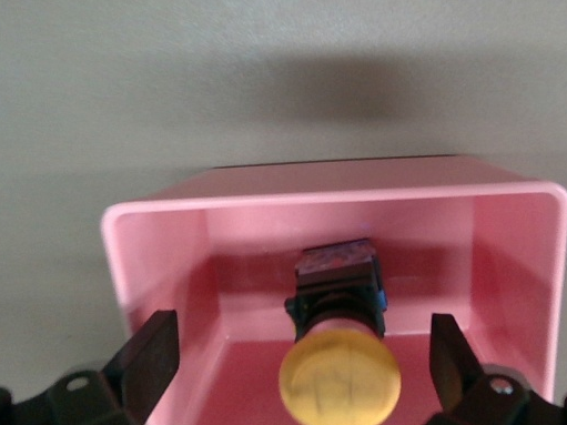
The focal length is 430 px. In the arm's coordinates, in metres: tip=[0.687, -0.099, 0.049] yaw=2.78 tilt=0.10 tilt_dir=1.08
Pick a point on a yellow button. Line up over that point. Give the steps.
Yellow button: pixel (340, 380)
Where the gripper would land: (308, 324)
Error right in the picture ≈ 0.011 m
Error up in the picture ≈ 0.001 m
Picture right, in the arm's axes = (cos(yaw), sin(yaw)) = (cos(2.78), sin(2.78)) = (-0.935, 0.354)
Picture up, in the arm's axes = (-sin(yaw), cos(yaw)) = (-0.354, -0.935)
Move = error right × picture right + error up × picture up = 0.011 × (-0.935, 0.354) + 0.001 × (-0.354, -0.935) = (-0.011, 0.003) m
Goal = tip + move = (0.687, -0.099) + (-0.011, 0.003) = (0.676, -0.096) m
Distance to move = √((-0.011)² + 0.003²) = 0.011 m
Lined up before moving (within 0.02 m)? 0.011 < 0.02, so yes
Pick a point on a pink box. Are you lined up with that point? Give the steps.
Pink box: pixel (512, 245)
Where the gripper would land: (308, 324)
Error right in the picture ≈ 0.081 m
Error up in the picture ≈ 0.026 m
Picture right, in the arm's axes = (cos(yaw), sin(yaw)) = (cos(2.78), sin(2.78)) = (-0.935, 0.354)
Picture up, in the arm's axes = (-sin(yaw), cos(yaw)) = (-0.354, -0.935)
Move = error right × picture right + error up × picture up = 0.081 × (-0.935, 0.354) + 0.026 × (-0.354, -0.935) = (-0.085, 0.004) m
Goal = tip + move = (0.687, -0.099) + (-0.085, 0.004) = (0.602, -0.095) m
Distance to move = √((-0.085)² + 0.004²) = 0.085 m
Lined up (within 0.02 m)? 0.085 ≥ 0.02, so no
